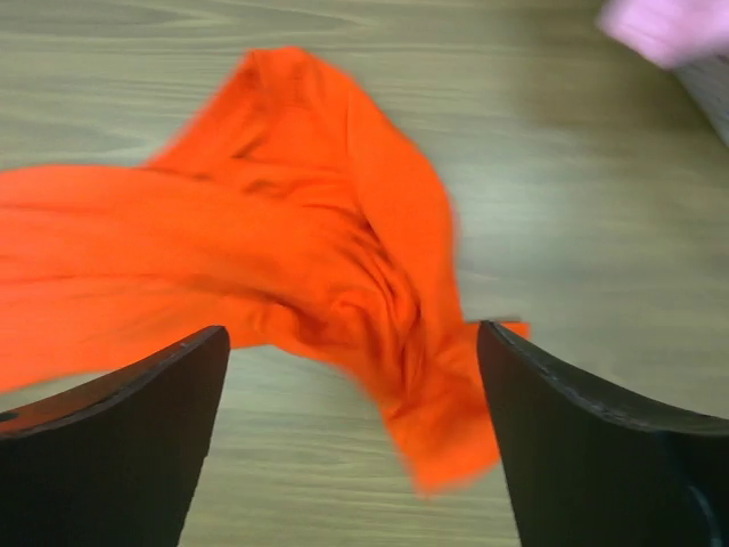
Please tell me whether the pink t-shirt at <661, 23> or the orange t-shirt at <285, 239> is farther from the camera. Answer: the orange t-shirt
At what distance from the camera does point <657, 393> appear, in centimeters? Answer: 28.7 centimeters
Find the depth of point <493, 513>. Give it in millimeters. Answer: 297 millimeters
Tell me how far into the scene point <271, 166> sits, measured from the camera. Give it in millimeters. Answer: 281 millimeters
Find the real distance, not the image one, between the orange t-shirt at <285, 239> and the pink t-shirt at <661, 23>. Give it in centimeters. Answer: 21.3 centimeters
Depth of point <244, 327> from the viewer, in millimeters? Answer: 289 millimeters
